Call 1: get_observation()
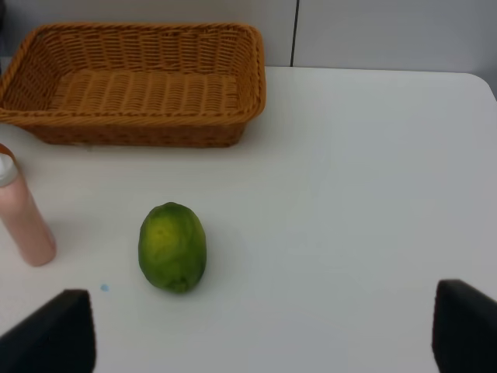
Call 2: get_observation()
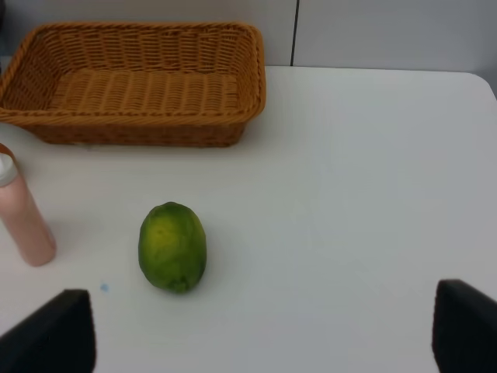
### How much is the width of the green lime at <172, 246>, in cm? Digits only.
5.6

